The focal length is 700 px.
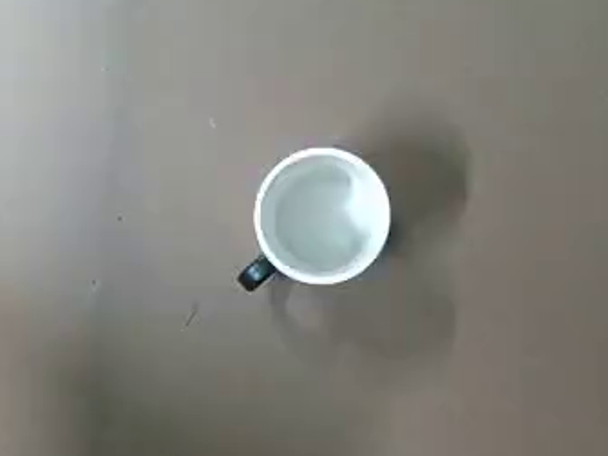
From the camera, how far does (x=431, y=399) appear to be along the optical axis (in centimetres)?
57.9

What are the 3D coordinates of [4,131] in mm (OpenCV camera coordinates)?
(-243, -78, 581)

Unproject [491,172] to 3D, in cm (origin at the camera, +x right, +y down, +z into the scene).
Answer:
(15.3, -4.4, 58.3)

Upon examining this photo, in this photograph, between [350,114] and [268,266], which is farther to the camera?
[350,114]

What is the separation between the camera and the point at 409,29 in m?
0.585

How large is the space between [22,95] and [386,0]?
0.993 ft

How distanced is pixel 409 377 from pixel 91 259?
28.2 centimetres

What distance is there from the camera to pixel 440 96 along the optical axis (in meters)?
0.584

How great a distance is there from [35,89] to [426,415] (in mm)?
418

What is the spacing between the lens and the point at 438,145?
58.3cm

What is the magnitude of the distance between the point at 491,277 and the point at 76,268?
343 mm

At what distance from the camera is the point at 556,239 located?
58.2 centimetres

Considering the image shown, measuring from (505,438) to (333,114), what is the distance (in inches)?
12.10

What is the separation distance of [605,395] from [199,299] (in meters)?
0.352

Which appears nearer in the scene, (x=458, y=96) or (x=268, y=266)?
(x=268, y=266)

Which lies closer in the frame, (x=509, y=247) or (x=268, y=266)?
(x=268, y=266)

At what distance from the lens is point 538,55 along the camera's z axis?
585 millimetres

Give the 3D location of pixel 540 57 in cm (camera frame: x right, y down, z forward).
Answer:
(19.1, -13.7, 58.5)

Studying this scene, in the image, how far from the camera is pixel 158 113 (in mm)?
582

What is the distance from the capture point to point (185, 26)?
584mm

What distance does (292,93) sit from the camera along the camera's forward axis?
0.583 meters
